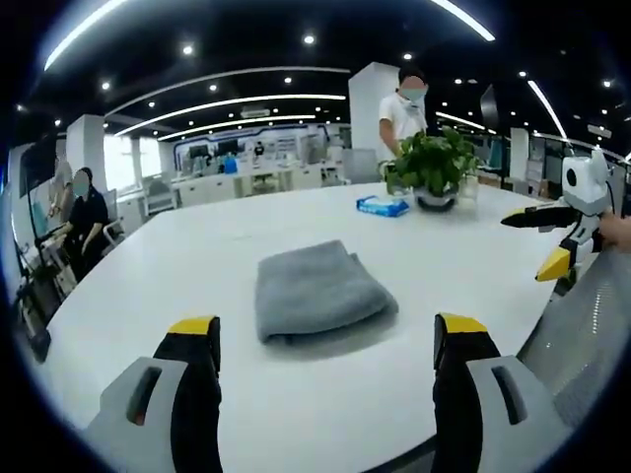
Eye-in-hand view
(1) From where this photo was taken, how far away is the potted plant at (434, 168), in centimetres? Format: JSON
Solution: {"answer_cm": 60.3}
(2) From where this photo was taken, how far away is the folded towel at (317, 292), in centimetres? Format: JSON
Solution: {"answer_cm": 26.8}
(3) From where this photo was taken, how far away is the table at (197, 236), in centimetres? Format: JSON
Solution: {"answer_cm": 57.4}
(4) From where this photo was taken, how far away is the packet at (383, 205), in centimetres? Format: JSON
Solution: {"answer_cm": 68.1}
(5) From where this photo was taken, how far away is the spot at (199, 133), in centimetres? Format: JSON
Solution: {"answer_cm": 520.8}
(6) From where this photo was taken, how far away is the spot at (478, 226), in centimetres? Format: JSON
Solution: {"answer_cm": 55.1}
